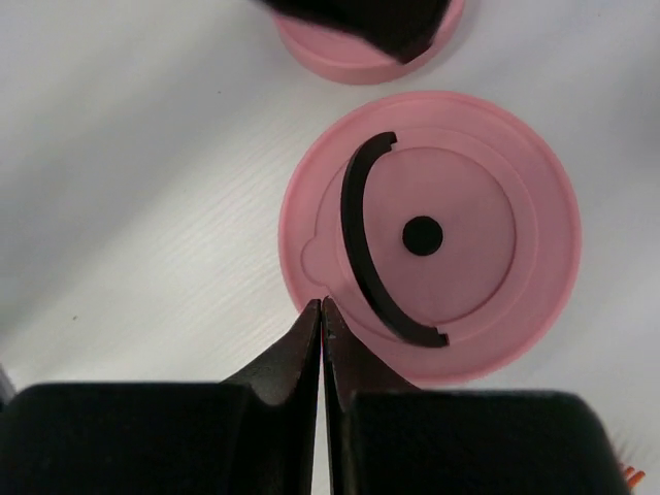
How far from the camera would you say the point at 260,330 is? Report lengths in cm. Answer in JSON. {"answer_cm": 24.7}
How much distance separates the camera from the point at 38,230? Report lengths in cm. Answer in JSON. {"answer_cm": 27.3}
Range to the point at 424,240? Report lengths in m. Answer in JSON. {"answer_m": 0.164}
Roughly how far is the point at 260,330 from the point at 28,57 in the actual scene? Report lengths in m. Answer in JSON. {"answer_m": 0.253}
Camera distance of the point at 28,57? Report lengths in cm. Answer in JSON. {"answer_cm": 28.0}
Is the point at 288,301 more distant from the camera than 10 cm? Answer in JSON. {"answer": true}
